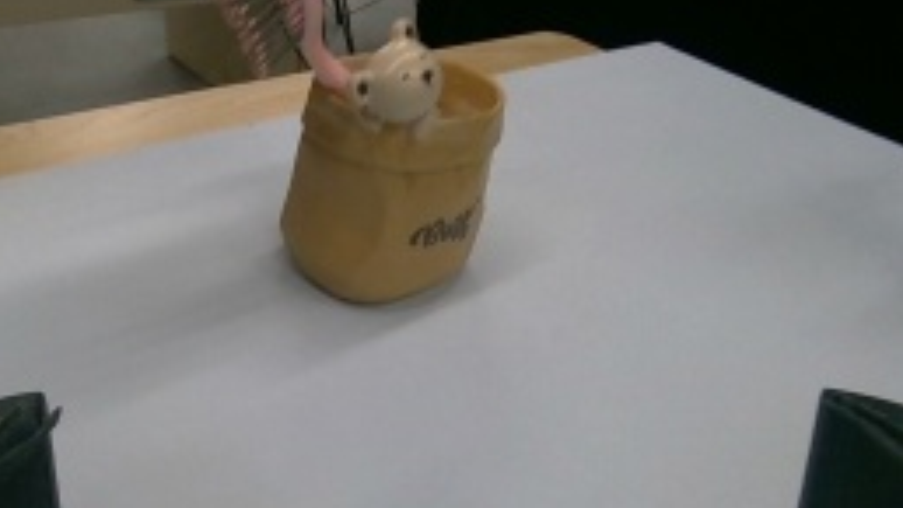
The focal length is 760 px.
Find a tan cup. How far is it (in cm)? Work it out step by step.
Pixel: (386, 201)
Edge pixels: (297, 159), (485, 199)
Span in pixels = √((485 - 297)² + (199 - 159)²) = 192 px
Actual span ≈ 7.6 cm
Depth = focal length × actual span / span in pixels = 760 × 7.6 / 192 = 30.1 cm
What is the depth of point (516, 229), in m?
0.373
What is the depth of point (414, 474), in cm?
24.7
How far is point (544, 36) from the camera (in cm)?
67.3
